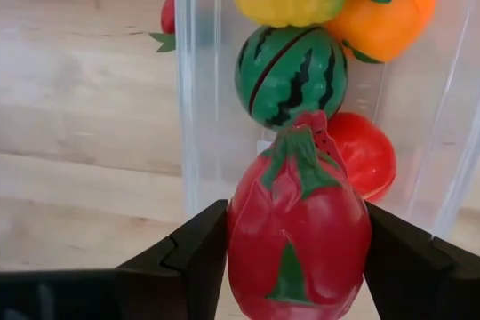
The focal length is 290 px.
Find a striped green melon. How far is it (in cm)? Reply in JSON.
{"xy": [292, 76], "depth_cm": 12.5}
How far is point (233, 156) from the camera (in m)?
0.221
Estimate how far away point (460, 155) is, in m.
0.195
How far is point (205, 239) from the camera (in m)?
0.073
